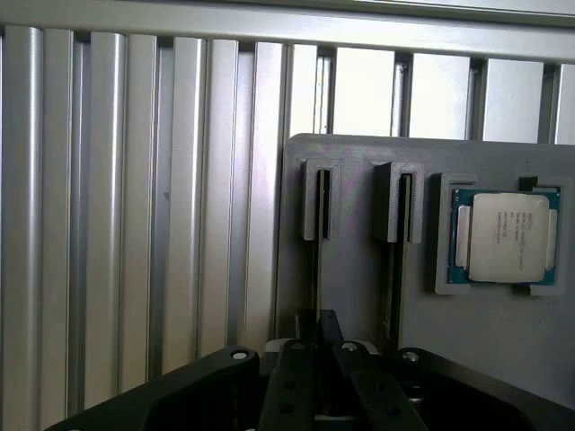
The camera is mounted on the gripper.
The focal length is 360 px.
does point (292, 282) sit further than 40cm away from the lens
No.
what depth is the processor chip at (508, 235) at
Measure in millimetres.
Depth: 164mm.
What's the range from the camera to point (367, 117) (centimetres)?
Looks like 18.0cm.
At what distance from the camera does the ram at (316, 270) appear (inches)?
Depth: 6.5in.
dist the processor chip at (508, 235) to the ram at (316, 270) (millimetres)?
91mm
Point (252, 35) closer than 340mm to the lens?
Yes.
